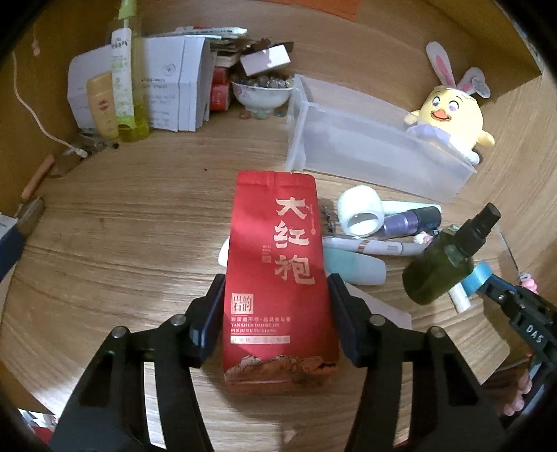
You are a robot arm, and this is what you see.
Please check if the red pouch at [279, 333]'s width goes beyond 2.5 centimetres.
yep
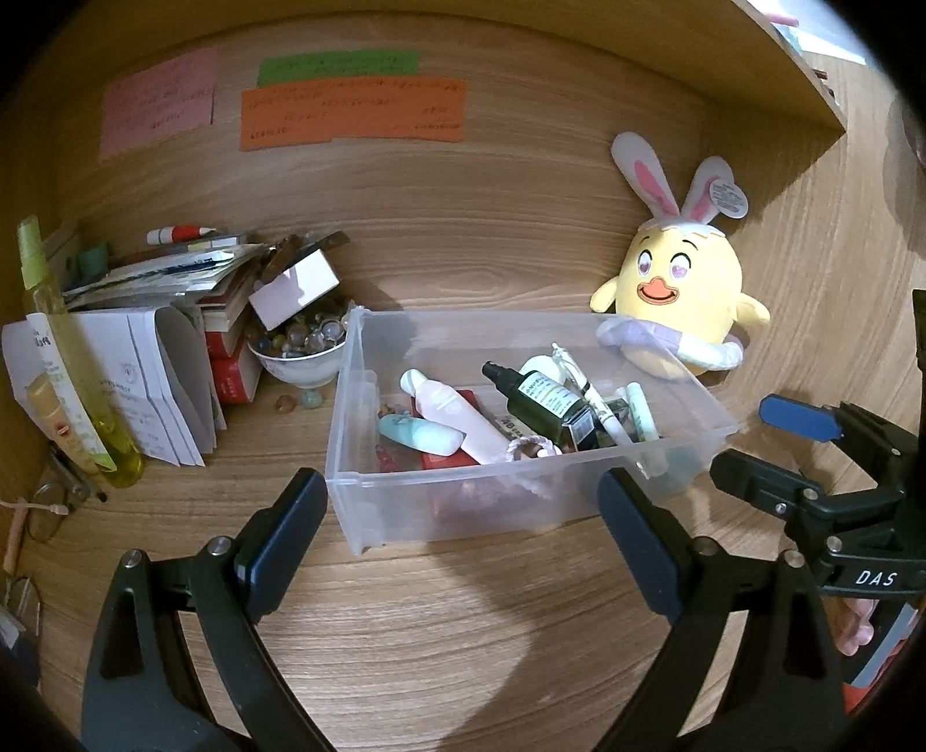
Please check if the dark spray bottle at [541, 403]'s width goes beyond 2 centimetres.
yep
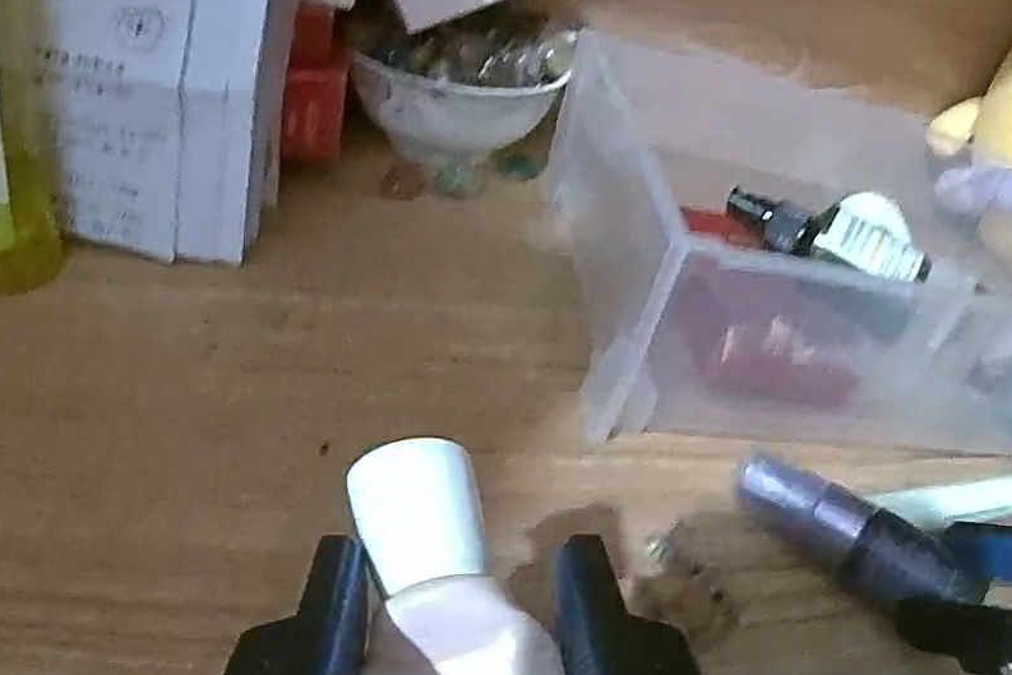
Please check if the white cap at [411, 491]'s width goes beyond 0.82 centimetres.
yep
